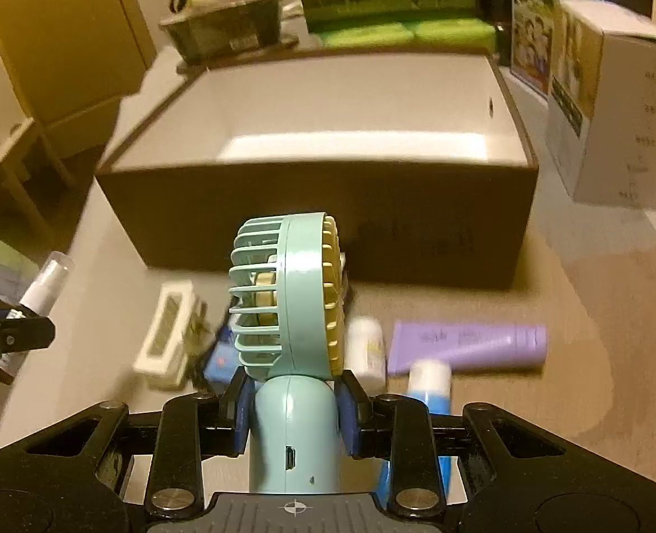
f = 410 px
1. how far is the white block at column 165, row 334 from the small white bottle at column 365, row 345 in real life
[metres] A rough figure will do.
roughly 0.15 m
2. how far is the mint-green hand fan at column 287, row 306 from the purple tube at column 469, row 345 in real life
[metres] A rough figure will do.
roughly 0.19 m
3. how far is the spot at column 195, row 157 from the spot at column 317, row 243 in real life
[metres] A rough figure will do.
roughly 0.40 m
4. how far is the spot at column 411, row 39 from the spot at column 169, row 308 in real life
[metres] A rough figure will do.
roughly 0.48 m
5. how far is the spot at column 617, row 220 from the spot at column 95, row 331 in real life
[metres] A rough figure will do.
roughly 0.53 m
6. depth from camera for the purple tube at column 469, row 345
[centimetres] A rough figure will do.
roughly 27 cm
